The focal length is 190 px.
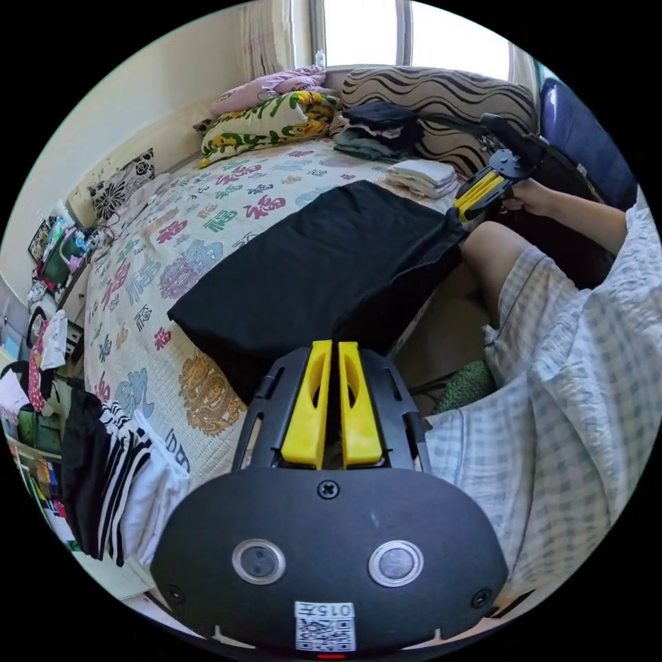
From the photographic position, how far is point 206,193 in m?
0.729

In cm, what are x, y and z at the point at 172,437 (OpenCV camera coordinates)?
(-36.4, 22.1, 31.1)

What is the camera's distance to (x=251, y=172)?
0.773 m

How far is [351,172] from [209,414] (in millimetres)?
1060

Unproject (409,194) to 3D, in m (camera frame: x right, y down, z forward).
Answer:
(0.305, -0.581, 0.616)

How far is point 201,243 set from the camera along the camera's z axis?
0.547 metres

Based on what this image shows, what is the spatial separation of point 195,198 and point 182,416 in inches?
43.77

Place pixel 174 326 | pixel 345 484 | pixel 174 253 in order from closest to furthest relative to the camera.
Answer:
pixel 345 484 < pixel 174 326 < pixel 174 253

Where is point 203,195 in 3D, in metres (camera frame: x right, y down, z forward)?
(-0.698, -0.769, 0.724)

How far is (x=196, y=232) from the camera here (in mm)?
584

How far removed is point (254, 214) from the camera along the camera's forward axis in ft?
1.899

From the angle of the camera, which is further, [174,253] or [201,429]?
[174,253]

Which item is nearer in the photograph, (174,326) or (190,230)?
(174,326)

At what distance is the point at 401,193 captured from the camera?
0.616 meters

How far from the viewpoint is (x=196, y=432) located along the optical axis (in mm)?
318

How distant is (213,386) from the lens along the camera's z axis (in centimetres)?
36.4

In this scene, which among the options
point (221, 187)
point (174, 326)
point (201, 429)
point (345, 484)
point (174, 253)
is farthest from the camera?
point (221, 187)

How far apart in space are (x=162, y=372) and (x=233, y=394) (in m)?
0.239

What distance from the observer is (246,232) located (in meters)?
0.541

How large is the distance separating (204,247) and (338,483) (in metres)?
0.747

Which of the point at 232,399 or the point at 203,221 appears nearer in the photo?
the point at 232,399

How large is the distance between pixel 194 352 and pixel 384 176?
1011 mm

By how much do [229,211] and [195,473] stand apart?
861 millimetres
